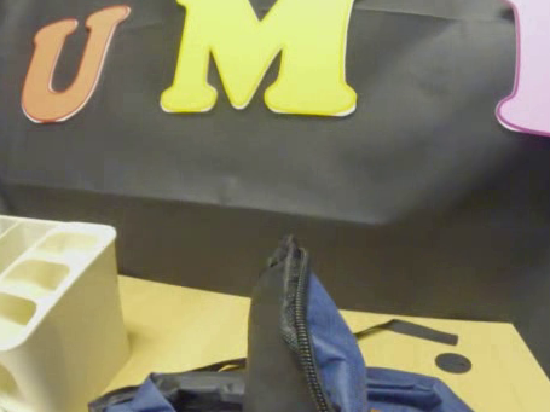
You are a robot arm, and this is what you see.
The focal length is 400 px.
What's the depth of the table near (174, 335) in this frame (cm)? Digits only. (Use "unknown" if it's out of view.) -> 56.6
